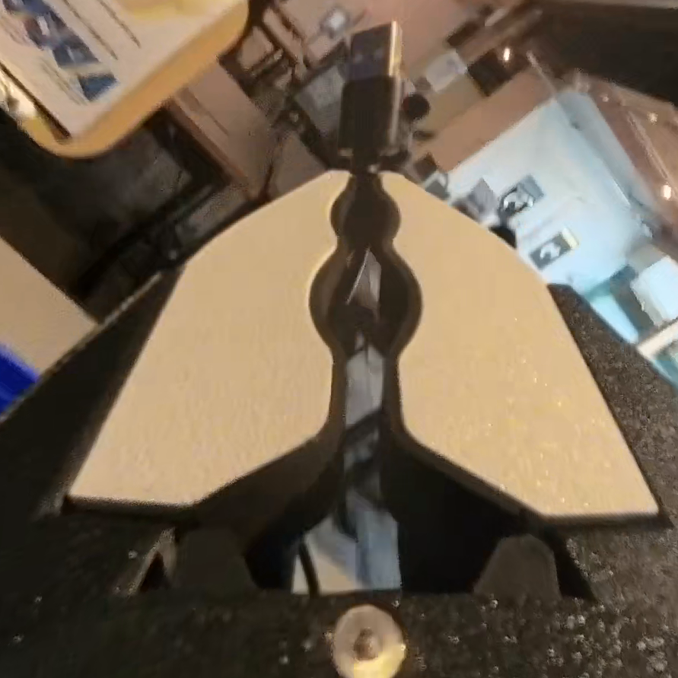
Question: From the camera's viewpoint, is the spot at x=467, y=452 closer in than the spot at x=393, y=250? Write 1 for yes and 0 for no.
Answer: 1

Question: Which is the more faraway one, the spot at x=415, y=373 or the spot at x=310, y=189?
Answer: the spot at x=310, y=189

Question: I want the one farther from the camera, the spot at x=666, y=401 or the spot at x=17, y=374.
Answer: the spot at x=17, y=374

